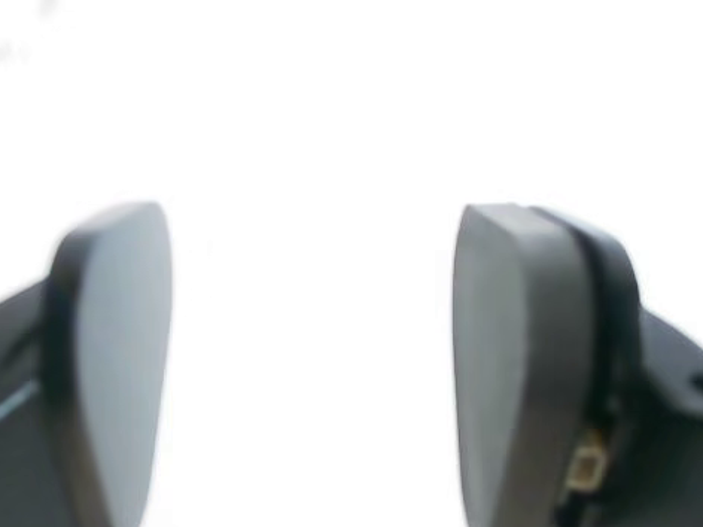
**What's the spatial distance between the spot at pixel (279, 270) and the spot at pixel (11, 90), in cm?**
17.9 centimetres.

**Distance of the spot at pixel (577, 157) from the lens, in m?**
0.287 metres.

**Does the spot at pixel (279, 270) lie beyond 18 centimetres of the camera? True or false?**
True.

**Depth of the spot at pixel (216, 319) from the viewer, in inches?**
10.5 inches.

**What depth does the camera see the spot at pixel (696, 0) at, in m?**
0.325 metres.

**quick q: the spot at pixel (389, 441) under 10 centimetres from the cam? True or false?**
False.

